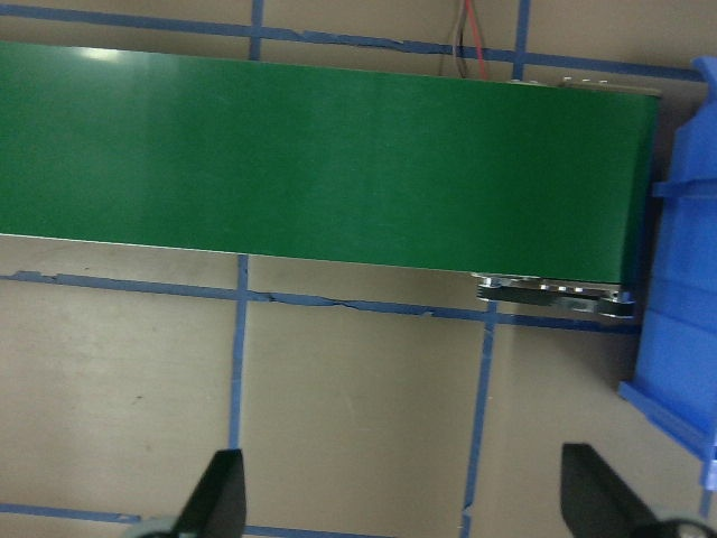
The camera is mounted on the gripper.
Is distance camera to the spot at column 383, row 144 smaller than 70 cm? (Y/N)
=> Y.
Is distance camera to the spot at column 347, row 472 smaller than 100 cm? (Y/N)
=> Y.
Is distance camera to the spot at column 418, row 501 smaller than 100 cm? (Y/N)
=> Y.
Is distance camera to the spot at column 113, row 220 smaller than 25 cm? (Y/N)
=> N.
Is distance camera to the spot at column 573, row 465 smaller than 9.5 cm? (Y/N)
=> N.
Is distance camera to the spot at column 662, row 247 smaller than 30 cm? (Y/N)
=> N.
